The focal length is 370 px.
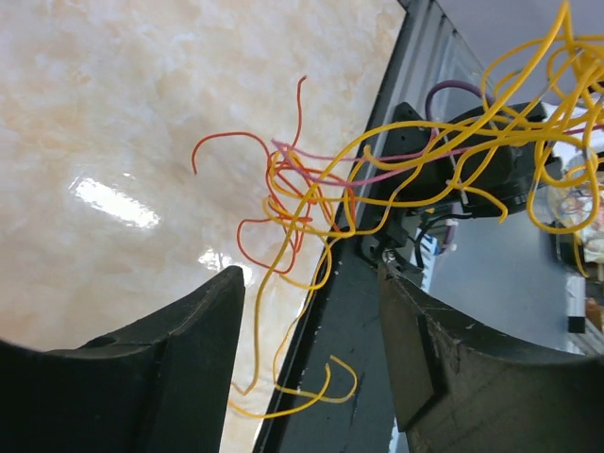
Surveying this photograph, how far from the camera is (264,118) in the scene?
0.31 meters

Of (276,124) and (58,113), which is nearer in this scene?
(58,113)

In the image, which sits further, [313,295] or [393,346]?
[313,295]

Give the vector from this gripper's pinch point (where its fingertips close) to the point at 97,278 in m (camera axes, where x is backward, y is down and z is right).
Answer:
(-0.065, 0.011, -0.123)

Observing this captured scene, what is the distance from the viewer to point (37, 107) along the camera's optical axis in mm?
208

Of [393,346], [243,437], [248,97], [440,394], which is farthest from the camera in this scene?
[248,97]

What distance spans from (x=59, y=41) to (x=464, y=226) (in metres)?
0.45

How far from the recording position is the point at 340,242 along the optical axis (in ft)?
1.12

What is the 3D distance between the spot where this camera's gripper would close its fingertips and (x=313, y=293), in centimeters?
17.1

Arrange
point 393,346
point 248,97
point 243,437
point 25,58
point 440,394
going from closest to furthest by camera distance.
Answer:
point 440,394 < point 393,346 < point 25,58 < point 243,437 < point 248,97

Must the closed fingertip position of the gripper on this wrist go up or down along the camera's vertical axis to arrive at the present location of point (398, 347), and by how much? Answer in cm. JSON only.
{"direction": "down", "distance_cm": 1.7}

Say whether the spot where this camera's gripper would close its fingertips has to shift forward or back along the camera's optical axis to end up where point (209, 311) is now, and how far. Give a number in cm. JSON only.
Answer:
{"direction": "back", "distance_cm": 4.9}

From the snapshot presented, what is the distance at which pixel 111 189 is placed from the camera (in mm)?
226

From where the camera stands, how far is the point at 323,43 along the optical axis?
0.37 meters

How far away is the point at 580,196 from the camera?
0.77 metres

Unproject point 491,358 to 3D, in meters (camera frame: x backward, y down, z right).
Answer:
(-0.056, 0.020, 0.028)

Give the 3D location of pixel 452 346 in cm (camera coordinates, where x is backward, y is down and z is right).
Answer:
(-7.1, 2.3, 2.8)

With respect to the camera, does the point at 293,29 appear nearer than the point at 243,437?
No

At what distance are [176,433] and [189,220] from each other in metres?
0.19

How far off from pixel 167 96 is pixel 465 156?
0.734 ft

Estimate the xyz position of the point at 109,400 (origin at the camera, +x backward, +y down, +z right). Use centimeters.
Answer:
(-5.5, 2.6, -3.0)

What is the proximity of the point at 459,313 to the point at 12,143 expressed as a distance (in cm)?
23.5

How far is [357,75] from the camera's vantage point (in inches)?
15.45

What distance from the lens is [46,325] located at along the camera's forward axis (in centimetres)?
19.6

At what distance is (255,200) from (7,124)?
157 millimetres

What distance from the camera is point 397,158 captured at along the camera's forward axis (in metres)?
0.38

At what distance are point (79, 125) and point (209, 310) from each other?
0.18m
